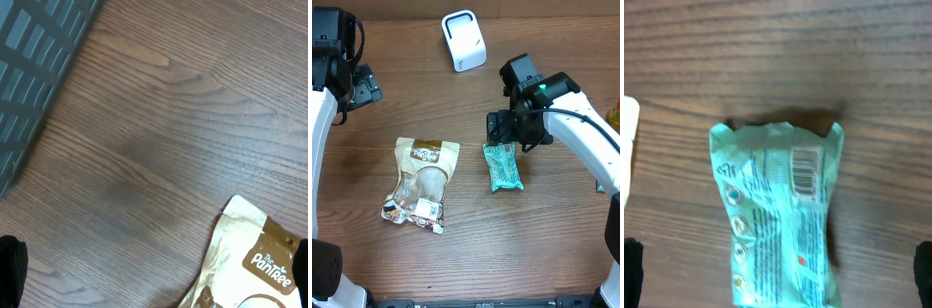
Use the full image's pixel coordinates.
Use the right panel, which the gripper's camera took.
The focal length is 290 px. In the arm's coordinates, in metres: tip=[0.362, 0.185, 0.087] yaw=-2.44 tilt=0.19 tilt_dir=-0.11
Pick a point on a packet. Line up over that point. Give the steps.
Packet: at (780, 212)
Going straight down, the gripper lands at: (801, 182)
Gap right in the picture ~ -0.012 m
Gap up in the picture ~ -0.022 m
Picture right, in the arm's axes = (cos(yaw), sin(yaw)) = (cos(-2.44), sin(-2.44)) = (-0.764, -0.645)
Picture up, in the arm's axes = (-sin(yaw), cos(yaw)) = (0.645, -0.764)
Move = gap right * picture right + gap up * picture up = -0.012 * (-0.764, -0.645) + (-0.022) * (0.645, -0.764) = (-0.005, 0.025) m
New position = tip + move = (0.362, 0.185) + (-0.005, 0.025) = (0.357, 0.210) m
Length of the move = sqrt((-0.005)**2 + 0.025**2) = 0.025 m
Lined up before moving (within 0.02 m)? 0.025 >= 0.02, so no
